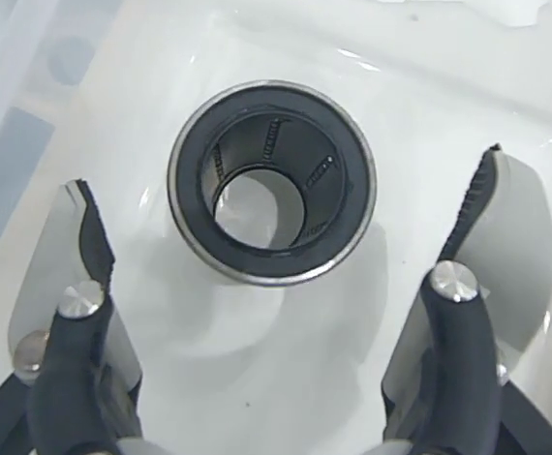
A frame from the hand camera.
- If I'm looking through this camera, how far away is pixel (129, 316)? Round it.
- Around 18 cm.
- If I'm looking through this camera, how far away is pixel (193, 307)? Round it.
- Around 18 cm.
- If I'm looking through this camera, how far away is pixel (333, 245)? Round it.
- Around 12 cm.
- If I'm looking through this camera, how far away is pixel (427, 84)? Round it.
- Around 19 cm.
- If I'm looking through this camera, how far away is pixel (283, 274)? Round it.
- Around 11 cm.
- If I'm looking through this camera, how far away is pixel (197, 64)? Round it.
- Around 19 cm.
